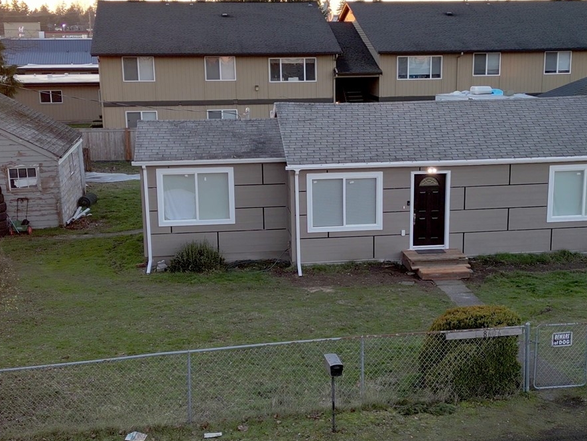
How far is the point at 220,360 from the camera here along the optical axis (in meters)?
12.8

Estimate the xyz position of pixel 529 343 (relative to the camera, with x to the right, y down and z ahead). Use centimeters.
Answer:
(350, 181, 1158)

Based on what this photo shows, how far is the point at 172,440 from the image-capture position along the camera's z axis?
10.4 m

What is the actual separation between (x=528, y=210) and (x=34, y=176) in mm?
14226

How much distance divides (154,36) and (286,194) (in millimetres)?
20604

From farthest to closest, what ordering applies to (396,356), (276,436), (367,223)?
(367,223)
(396,356)
(276,436)

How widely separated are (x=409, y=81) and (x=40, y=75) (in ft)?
87.7

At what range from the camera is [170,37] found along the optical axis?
3759cm

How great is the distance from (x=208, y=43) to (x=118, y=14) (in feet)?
17.0

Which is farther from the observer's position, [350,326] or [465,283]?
[465,283]

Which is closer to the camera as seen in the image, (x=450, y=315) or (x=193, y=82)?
(x=450, y=315)

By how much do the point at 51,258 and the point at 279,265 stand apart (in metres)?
6.12

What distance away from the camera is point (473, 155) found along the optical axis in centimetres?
1879

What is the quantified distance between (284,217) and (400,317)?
5508mm

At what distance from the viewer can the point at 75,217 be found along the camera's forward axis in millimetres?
25676

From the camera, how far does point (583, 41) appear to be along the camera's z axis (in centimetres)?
4066

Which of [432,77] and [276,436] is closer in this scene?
[276,436]

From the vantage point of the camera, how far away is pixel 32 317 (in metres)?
15.7

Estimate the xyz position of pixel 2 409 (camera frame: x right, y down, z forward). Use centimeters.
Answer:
(-399, 260, 1125)

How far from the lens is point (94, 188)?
3087 centimetres

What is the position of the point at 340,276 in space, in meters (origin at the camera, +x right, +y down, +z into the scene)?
(1.09, 1.29, 18.30)

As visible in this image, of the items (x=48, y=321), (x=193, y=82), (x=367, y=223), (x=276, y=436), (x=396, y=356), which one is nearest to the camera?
(x=276, y=436)

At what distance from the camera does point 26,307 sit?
16.3 meters
